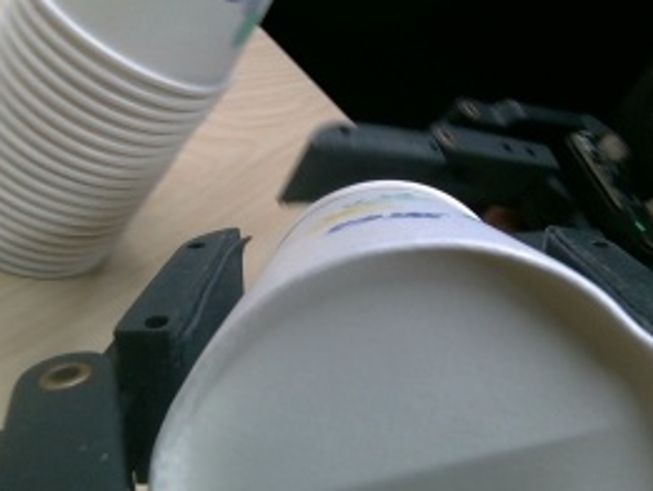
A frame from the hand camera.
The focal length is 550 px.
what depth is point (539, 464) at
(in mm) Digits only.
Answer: 65
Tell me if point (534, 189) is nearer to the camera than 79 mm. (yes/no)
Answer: No
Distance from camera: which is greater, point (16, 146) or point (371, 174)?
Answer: point (16, 146)
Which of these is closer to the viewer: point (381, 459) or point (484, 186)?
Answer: point (381, 459)
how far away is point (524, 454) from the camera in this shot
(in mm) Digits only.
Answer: 65
